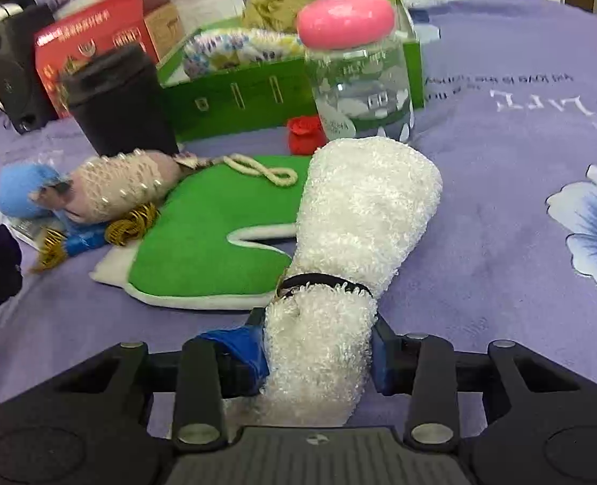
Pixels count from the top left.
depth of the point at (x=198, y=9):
56.4 centimeters.
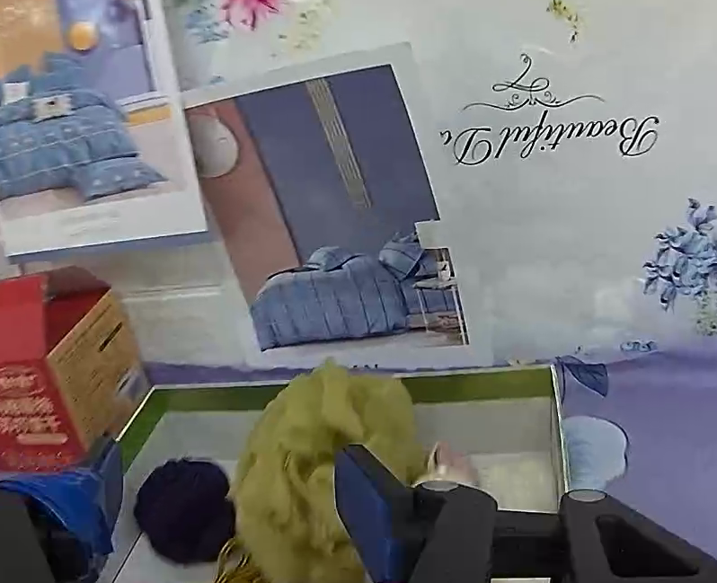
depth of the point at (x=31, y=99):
47.7 centimeters.
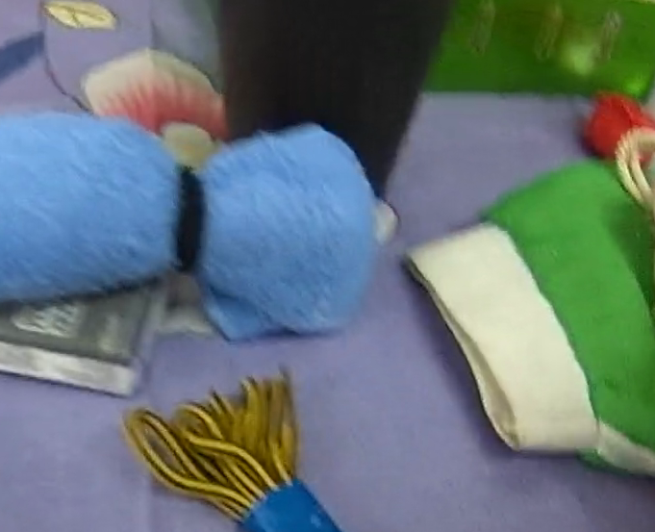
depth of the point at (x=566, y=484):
19.4 centimeters.
